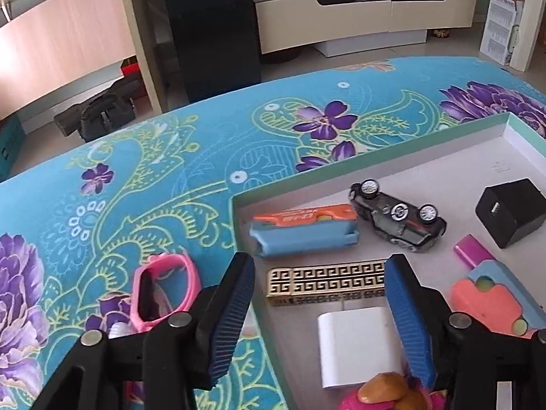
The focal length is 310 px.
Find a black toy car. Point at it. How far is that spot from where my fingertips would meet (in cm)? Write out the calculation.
Where the fingertips would meet: at (316, 259), depth ≈ 13.1 cm
Black toy car: at (413, 228), depth ≈ 19.2 cm
Forward = object depth − fingertip depth = 19.2 − 13.1 = 6.1 cm
Right of the fingertips ≈ 6.2 cm
Down from the fingertips ≈ -0.2 cm
Total distance = √(forward² + right² + down²) = √(6.1² + 6.2² + (-0.2)²) = 8.7 cm
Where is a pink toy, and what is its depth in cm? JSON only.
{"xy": [142, 302], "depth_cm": 17.4}
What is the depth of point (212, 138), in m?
0.298
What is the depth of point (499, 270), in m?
0.161
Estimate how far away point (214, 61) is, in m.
1.109
